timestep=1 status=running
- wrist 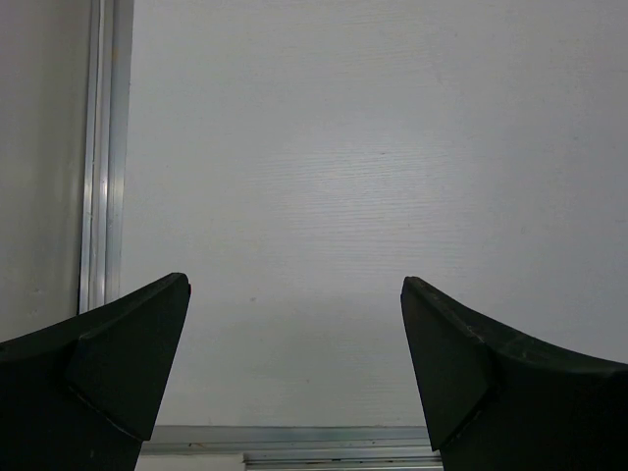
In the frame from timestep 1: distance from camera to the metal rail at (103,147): 459 mm.
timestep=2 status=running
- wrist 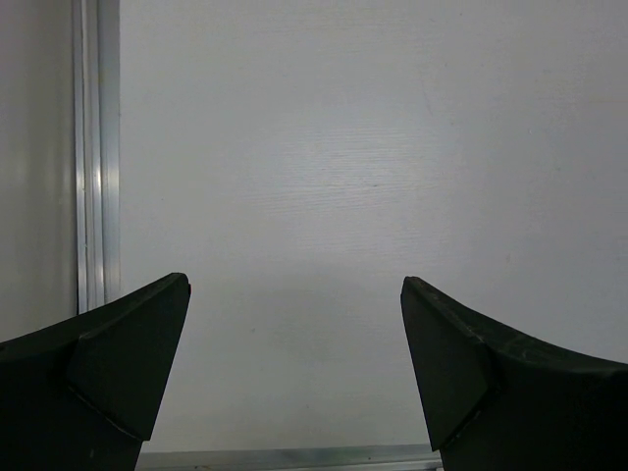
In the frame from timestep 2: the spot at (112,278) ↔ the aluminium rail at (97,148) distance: 156 mm.
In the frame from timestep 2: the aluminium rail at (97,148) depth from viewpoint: 459 mm.
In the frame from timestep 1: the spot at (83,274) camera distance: 443 mm.
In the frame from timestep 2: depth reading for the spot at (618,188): 441 mm.
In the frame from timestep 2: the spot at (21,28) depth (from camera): 443 mm.
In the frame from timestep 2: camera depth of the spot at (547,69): 452 mm.
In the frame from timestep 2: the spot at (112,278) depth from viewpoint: 449 mm.
